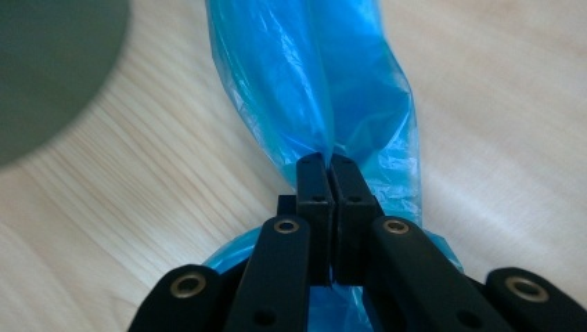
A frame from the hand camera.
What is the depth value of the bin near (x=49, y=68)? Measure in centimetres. ~15.7 cm.
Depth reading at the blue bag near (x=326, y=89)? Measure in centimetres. ~10.9 cm.
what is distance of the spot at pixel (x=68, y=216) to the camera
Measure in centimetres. ~13.7 cm.
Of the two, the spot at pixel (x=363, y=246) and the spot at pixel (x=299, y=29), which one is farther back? The spot at pixel (x=299, y=29).
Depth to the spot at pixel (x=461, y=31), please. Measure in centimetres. ~14.5 cm.
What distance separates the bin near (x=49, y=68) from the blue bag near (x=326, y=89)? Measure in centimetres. ~15.0 cm.
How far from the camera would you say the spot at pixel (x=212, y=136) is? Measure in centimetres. ~14.1 cm.
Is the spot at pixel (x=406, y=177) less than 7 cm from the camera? No.
